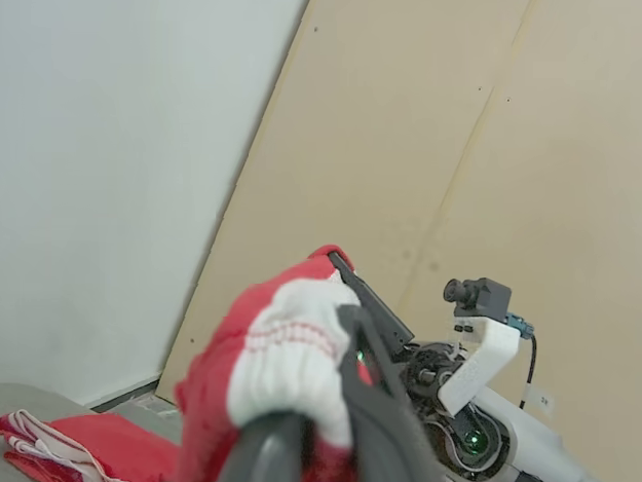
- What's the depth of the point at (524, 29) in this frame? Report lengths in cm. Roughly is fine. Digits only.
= 113
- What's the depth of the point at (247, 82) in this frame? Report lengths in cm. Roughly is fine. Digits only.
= 125
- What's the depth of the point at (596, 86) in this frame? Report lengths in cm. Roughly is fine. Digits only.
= 111
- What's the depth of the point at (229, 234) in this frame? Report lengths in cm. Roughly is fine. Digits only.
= 146
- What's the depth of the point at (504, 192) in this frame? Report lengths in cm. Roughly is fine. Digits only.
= 115
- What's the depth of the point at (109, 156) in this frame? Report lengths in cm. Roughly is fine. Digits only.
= 93
